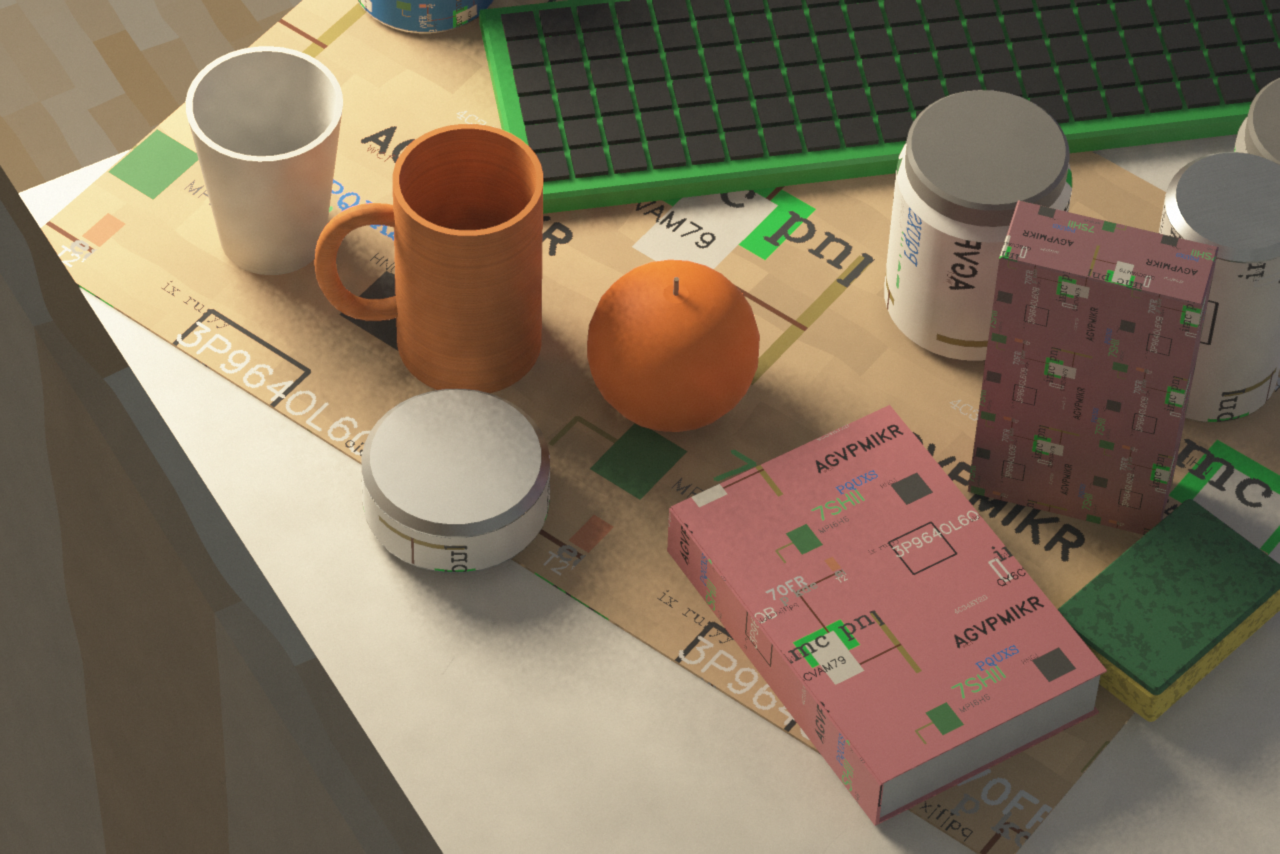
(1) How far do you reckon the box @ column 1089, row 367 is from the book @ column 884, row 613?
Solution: 0.5 feet
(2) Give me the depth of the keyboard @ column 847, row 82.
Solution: 6.9 feet
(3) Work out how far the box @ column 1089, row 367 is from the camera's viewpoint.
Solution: 6.1 feet
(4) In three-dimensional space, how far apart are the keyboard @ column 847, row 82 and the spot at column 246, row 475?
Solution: 1.2 feet
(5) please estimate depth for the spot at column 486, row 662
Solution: 6.2 feet
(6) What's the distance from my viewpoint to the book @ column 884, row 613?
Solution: 6.2 feet
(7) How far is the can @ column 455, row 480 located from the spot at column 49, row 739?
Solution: 1.1 feet
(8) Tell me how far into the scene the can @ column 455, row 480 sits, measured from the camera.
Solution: 6.3 feet
